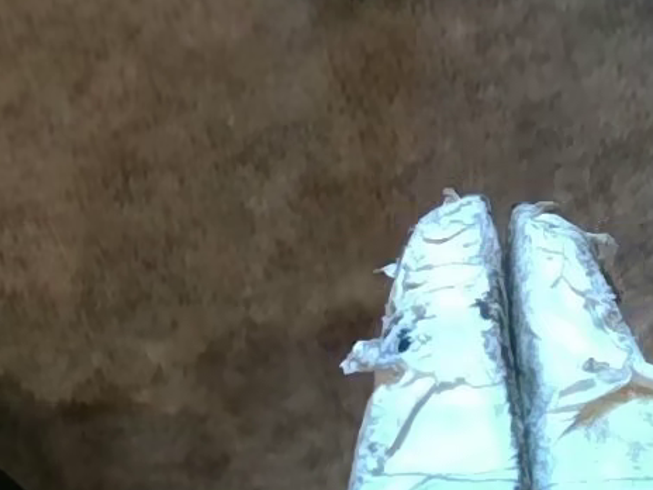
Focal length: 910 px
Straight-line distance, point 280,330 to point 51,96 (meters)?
Around 0.210 m.
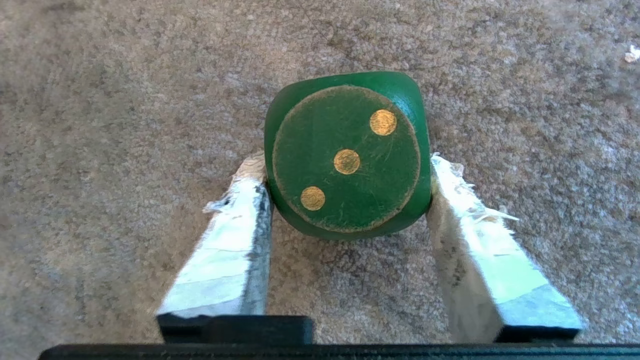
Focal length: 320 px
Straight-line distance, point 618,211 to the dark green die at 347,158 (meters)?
Around 0.134 m.
